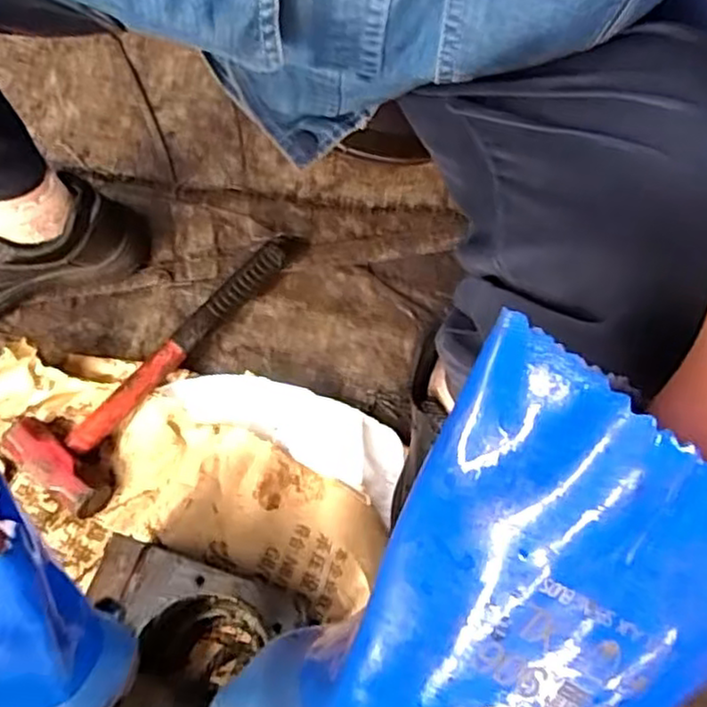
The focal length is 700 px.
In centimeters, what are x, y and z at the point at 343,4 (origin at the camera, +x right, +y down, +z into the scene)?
(-0.4, -13.2, 26.2)

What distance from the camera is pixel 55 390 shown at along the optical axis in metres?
0.66

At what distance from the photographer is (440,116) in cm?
39.5

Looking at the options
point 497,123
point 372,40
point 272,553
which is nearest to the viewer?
point 372,40

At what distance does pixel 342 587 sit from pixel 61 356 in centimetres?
36.5

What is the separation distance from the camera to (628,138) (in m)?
0.27

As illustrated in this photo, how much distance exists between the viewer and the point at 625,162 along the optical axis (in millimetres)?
257

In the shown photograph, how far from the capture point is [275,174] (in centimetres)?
76.7

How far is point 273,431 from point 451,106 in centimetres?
38.2

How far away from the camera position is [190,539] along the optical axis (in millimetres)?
649

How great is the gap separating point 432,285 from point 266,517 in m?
0.29

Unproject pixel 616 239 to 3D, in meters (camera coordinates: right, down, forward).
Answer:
(0.094, -0.040, 0.246)

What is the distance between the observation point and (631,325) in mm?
235

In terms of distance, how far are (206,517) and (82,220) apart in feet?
0.99

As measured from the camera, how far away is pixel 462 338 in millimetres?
374

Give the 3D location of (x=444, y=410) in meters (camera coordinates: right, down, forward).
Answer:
(0.075, 0.047, 0.576)

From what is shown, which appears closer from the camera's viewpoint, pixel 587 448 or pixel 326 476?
pixel 587 448

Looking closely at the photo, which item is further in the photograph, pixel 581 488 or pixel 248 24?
pixel 248 24

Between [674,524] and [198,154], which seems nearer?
[674,524]

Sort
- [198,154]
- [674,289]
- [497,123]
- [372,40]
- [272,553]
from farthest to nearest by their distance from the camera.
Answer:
[198,154] → [272,553] → [497,123] → [372,40] → [674,289]

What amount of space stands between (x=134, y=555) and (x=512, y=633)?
493 millimetres

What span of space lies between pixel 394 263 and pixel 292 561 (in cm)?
31.9

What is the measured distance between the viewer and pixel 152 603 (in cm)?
56.7
